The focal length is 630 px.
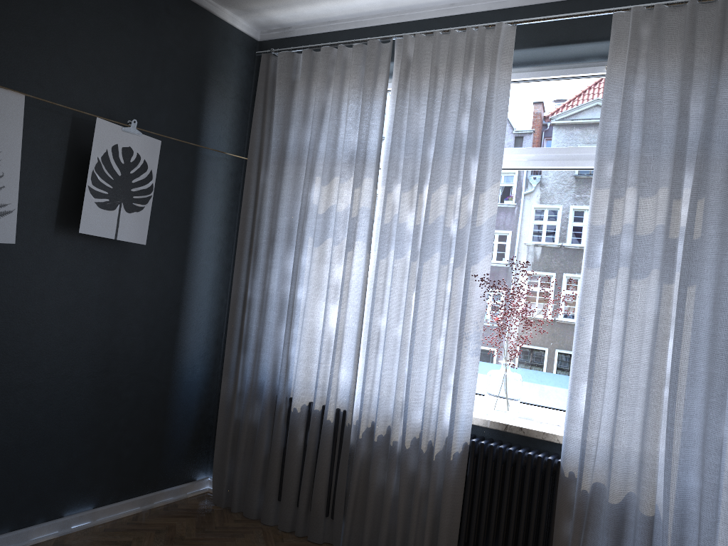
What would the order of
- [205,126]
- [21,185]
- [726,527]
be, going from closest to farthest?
[726,527]
[21,185]
[205,126]

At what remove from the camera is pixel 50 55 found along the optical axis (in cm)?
294

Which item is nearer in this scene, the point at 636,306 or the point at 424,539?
the point at 636,306

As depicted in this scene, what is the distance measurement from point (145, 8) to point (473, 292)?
229 cm

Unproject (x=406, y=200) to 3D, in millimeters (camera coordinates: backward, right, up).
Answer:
(-3262, 219, 426)

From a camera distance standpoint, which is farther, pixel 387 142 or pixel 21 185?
pixel 387 142

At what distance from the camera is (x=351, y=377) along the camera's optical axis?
11.2 ft

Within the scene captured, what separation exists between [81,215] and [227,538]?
72.9 inches

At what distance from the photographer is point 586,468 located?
272 centimetres

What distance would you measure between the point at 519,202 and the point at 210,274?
1.92m

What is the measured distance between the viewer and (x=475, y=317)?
3.06 meters

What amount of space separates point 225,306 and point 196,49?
1579 mm

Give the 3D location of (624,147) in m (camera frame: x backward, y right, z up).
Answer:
(-2.73, 1.13, 0.59)

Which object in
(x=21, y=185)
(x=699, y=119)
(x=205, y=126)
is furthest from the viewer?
(x=205, y=126)

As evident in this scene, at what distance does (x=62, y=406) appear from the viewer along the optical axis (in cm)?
316

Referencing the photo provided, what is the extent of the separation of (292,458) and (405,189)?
162cm

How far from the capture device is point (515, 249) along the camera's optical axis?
338 cm

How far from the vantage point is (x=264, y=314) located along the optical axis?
148 inches

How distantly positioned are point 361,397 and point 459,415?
0.55 metres

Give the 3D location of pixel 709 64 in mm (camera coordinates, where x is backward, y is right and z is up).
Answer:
(-2616, 1435, 908)

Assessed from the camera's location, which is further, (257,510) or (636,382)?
(257,510)

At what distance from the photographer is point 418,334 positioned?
3.17 metres

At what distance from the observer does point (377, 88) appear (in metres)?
3.48
